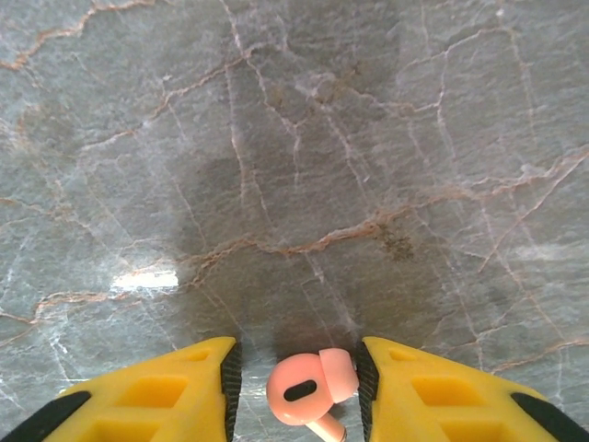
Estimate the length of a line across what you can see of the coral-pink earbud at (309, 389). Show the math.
Physical span ≈ 2.0 cm
Endpoints: (268, 380), (346, 398)
Apparent span = √((346 - 268)² + (398 - 380)²) = 80 px
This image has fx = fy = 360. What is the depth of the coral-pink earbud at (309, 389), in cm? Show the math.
Distance from the camera = focal length × physical span / apparent span = 360 × 2.0 / 80 = 9.0 cm
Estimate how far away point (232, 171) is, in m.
0.075
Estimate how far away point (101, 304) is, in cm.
8.9
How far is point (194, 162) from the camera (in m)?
0.075
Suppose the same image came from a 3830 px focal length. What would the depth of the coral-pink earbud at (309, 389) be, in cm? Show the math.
Distance from the camera = focal length × physical span / apparent span = 3830 × 2.0 / 80 = 95.8 cm
